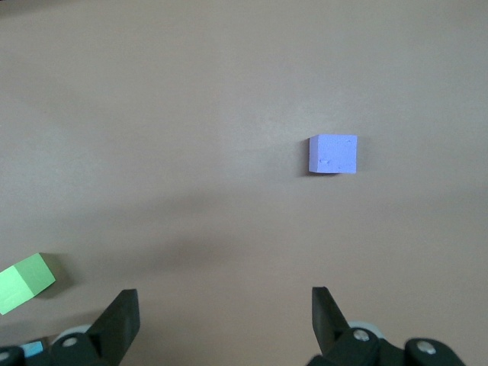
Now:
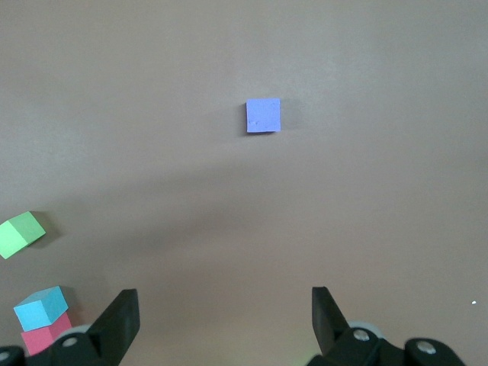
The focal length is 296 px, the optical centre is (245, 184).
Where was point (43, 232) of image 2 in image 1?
[53, 279]
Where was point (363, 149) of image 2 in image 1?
[439, 198]
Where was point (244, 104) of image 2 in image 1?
[307, 139]
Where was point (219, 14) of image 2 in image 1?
[285, 41]
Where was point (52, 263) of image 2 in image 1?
[59, 319]
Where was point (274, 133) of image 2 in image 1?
[340, 174]
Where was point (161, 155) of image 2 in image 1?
[205, 193]
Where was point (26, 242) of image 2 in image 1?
[31, 293]
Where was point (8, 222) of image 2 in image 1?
[14, 267]
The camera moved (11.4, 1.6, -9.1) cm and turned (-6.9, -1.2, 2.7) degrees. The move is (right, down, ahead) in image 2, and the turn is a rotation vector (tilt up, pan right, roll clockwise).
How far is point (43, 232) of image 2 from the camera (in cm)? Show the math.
In image 1: (53, 279)
Lens distortion: small
Corrected for the turn = (53, 279) rotated by (6.9, 1.2, -2.7) degrees = (71, 248)
Shift in x = 71 − 43 = 28 px
Pixels from centre = 71 − 245 = -174 px
Depth = (focal length × move right − pixels from centre × move ahead) ÷ shift = (296 × 11.4 − (-174) × (-9.1)) ÷ 28 = (3374.4 − 1583.4) ÷ 28 = 1791 ÷ 28 = 64.0 cm
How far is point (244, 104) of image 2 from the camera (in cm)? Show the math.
In image 1: (307, 139)
Lens distortion: small
Corrected for the turn = (307, 139) rotated by (6.9, 1.2, -2.7) degrees = (312, 98)
Shift in x = 312 − 244 = 68 px
Pixels from centre = 312 − 245 = 67 px
Depth = (focal length × move right − pixels from centre × move ahead) ÷ shift = (296 × 11.4 − 67 × (-9.1)) ÷ 68 = (3374.4 − (-609.7)) ÷ 68 = 3984.1 ÷ 68 = 58.6 cm
